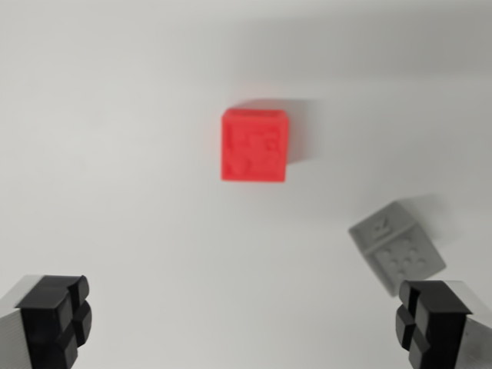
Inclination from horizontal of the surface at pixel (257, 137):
1 deg
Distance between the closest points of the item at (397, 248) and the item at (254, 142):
9.5 cm
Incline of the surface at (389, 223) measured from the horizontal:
87 deg
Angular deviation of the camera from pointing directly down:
17 deg
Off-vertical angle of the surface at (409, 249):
89 deg
